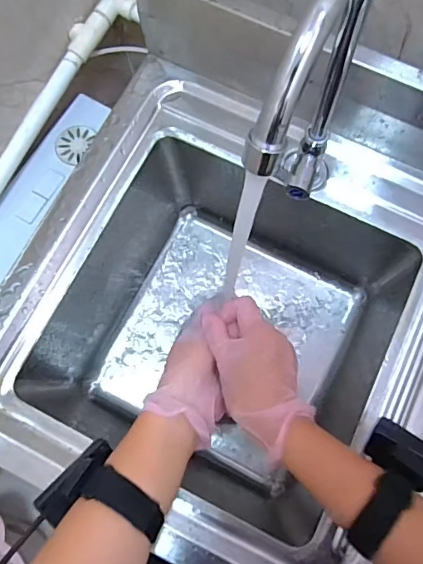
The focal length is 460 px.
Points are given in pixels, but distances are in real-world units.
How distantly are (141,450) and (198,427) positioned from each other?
0.163ft

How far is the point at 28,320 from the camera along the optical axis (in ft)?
1.74

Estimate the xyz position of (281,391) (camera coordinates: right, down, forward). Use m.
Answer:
(0.060, 0.093, 0.395)

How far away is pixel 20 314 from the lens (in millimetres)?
527

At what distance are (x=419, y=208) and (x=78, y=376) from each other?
1.774ft

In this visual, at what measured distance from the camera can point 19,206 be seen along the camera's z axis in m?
0.70

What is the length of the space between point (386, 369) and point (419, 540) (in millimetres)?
201

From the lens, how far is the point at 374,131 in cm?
51.2

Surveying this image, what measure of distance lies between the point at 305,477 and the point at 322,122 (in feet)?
1.05

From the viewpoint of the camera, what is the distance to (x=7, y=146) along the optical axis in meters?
0.68

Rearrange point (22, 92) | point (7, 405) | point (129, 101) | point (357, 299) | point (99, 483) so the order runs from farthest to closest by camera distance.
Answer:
point (357, 299), point (22, 92), point (129, 101), point (7, 405), point (99, 483)

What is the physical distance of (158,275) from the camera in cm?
78.5

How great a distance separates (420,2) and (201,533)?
590 millimetres

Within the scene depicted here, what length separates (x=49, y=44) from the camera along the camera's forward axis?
2.205ft

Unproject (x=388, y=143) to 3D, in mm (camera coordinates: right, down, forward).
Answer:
(205, -160, 521)

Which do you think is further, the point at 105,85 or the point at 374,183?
the point at 105,85

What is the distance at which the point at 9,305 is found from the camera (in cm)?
52.6

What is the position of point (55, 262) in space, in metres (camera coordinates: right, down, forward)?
(-0.176, -0.023, 0.537)

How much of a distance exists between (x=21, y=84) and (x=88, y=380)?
0.45 metres

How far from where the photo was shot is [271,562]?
1.511 feet

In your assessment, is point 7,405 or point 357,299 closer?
point 7,405

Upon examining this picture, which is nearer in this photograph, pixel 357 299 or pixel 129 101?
pixel 129 101

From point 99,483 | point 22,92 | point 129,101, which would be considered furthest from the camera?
point 22,92
